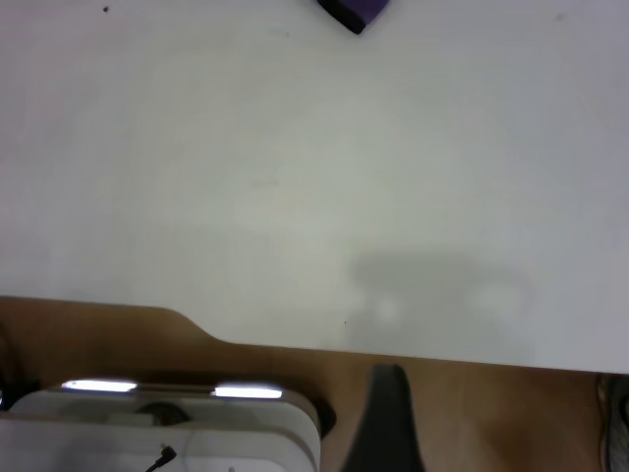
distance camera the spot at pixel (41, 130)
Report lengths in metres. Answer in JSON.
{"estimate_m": 0.502}

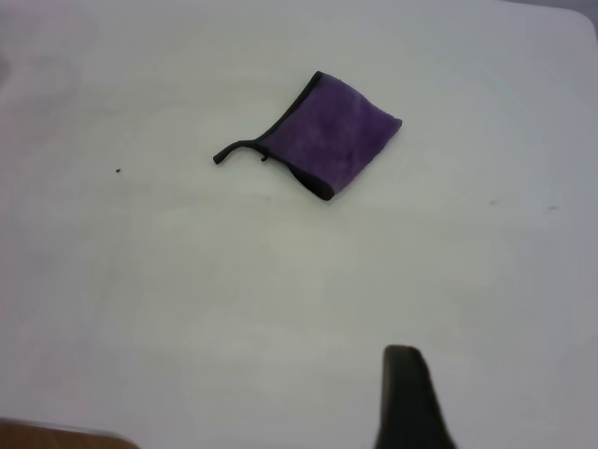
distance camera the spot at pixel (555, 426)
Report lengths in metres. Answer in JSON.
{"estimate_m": 0.454}

